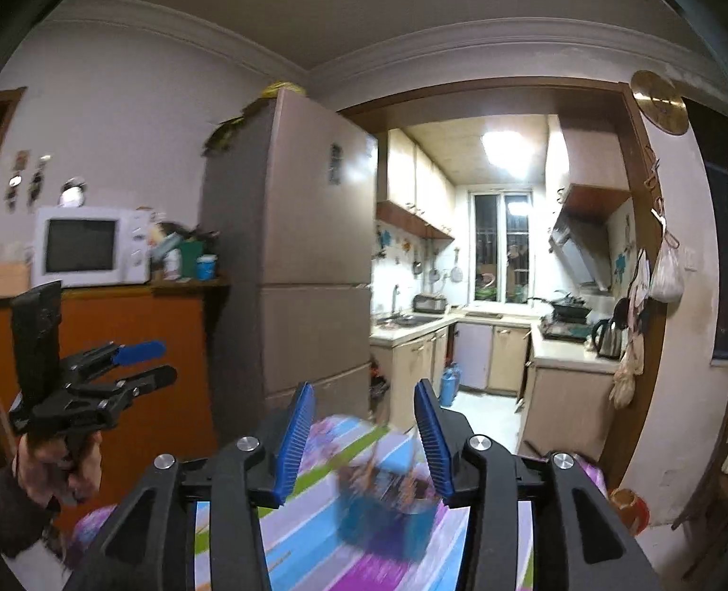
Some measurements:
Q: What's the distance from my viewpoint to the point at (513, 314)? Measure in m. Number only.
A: 2.92
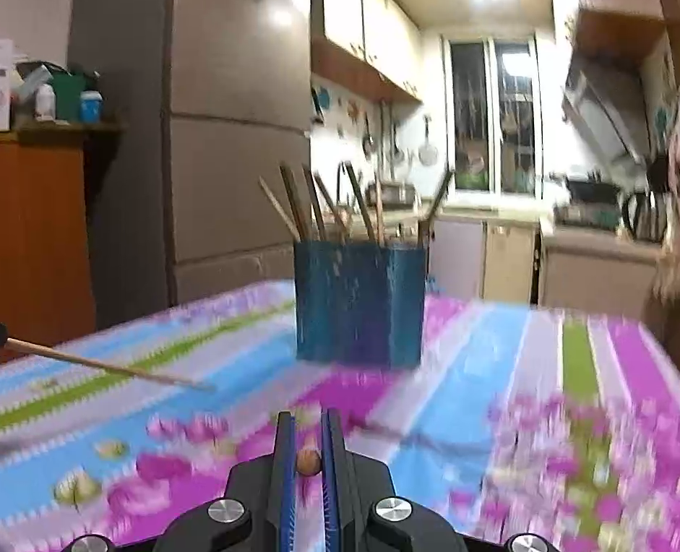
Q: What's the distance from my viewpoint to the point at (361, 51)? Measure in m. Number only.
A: 2.23
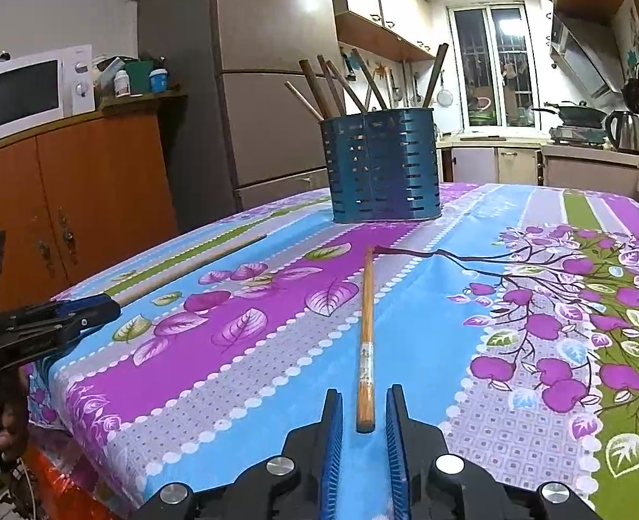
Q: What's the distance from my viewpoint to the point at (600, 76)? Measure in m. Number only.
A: 1.34
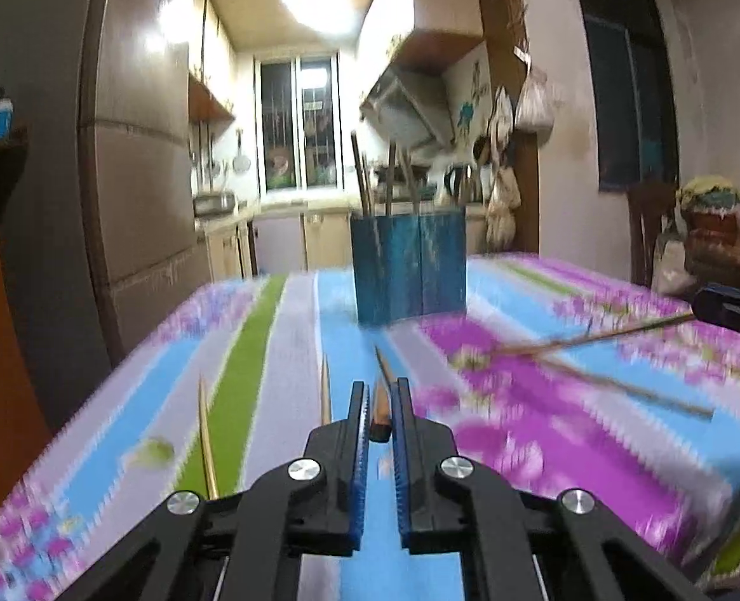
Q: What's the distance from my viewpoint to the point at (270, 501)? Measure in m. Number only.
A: 0.07
